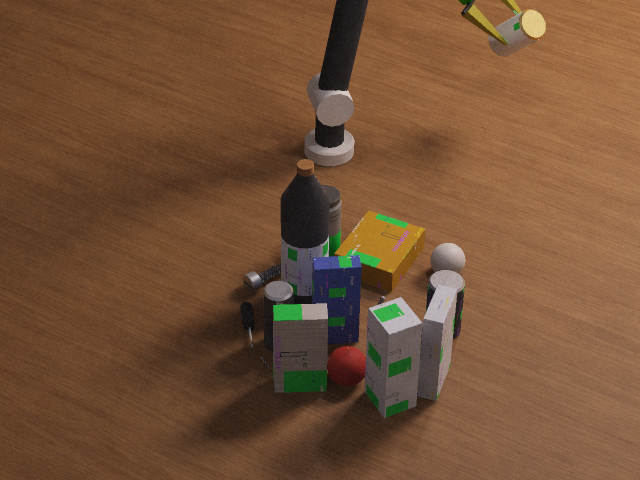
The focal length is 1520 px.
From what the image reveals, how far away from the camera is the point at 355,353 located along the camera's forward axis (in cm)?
265.5

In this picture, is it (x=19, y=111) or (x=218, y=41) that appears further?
(x=218, y=41)

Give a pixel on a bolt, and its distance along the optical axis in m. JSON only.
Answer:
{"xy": [257, 280], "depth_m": 2.847}

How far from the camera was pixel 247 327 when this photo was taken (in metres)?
2.777

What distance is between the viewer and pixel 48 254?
2947 mm

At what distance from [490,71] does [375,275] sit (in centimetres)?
79.4

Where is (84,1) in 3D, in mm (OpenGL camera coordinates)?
(-568, 576, -3667)

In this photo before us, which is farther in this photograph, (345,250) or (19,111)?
(19,111)

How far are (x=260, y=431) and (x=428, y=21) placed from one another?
1374 mm

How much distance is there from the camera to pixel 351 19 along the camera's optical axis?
297.7 cm

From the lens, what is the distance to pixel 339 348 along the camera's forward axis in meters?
2.670

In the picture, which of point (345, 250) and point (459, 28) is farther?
point (459, 28)

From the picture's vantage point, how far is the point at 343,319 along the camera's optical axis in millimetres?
2728

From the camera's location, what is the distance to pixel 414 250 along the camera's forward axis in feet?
9.590

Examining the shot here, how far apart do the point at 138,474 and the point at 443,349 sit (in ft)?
1.827

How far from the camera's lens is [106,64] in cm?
345.8

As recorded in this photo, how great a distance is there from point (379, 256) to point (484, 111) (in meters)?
0.606

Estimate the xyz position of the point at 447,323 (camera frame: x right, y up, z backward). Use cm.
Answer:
(21.7, -14.2, -258.2)

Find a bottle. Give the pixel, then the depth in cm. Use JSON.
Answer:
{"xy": [303, 230], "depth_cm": 270.4}
